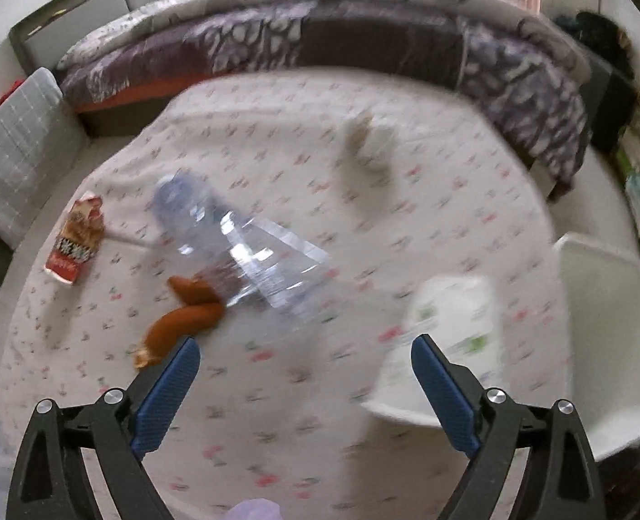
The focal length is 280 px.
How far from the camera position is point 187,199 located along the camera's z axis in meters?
0.19

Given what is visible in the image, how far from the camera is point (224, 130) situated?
11.72 inches

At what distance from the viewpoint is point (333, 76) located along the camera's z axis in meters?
0.35

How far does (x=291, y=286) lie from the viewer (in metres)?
0.15

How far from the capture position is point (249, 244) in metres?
0.16

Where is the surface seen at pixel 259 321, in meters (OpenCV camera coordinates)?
(-0.042, 0.043, 0.190)

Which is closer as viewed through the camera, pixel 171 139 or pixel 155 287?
pixel 155 287

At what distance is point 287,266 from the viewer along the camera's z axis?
156 mm

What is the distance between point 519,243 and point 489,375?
0.14m

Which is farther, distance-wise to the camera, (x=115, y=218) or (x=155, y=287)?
(x=115, y=218)

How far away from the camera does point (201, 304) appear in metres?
0.19

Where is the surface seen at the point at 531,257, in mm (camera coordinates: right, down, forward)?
(182, -3, 190)

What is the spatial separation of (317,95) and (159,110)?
24.89 inches

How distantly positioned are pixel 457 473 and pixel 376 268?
16.1 centimetres

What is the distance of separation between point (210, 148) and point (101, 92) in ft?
2.71

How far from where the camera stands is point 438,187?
9.19 inches

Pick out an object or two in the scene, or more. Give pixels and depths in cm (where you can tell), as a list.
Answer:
- cherry-print sheet [289,443]: 14.8 cm
- brown sausage-shaped scrap [184,321]: 17.8 cm
- red snack wrapper [78,244]: 20.1 cm
- clear plastic bottle [239,248]

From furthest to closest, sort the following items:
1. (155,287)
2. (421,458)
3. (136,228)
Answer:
(136,228), (155,287), (421,458)
